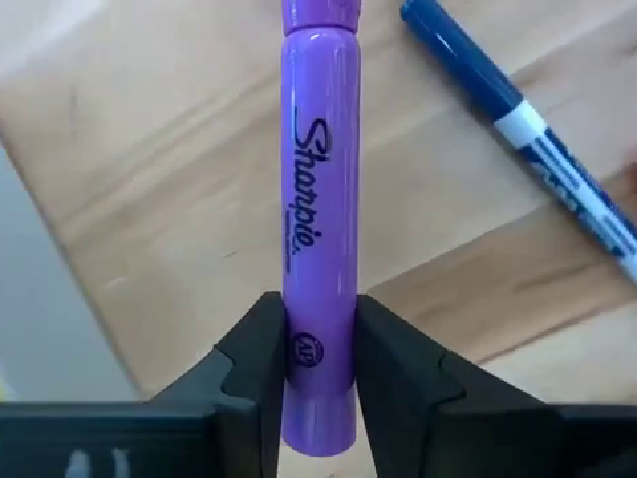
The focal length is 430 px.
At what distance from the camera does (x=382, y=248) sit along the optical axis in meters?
0.155

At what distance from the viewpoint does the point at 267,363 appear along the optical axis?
0.224ft

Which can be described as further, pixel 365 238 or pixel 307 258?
pixel 365 238

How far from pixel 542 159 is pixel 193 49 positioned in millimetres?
120

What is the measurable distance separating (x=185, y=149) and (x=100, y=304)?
0.072 metres

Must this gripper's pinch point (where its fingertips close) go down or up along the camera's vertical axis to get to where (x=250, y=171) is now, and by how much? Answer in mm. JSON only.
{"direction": "up", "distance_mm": 44}

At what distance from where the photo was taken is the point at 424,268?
0.511ft

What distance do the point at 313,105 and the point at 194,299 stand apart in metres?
0.103

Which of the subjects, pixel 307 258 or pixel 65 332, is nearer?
pixel 307 258

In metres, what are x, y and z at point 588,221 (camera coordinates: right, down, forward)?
(0.085, -0.006, 0.143)

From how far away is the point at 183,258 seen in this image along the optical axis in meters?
0.160

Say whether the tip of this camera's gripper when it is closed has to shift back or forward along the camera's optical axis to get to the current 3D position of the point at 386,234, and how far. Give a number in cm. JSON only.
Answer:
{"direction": "forward", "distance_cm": 4.4}

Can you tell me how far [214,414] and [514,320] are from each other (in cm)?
14.6

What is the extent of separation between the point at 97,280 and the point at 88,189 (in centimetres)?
3.6

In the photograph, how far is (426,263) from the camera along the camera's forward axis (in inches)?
6.11

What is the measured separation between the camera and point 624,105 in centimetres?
14.3

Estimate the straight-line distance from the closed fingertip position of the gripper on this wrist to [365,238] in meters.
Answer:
0.052

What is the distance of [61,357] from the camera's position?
13.5 cm

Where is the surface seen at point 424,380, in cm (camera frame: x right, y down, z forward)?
(1.6, 2.1, 6.6)

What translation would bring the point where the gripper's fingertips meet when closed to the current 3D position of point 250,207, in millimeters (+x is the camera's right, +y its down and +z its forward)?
(-26, -31, 45)

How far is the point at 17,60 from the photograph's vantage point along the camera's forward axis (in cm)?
15.0

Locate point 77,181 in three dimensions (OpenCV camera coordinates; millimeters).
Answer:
(-92, -22, 157)

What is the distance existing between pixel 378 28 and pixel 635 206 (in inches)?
4.01

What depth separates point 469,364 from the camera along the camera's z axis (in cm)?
7.2

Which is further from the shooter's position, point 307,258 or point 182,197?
point 182,197
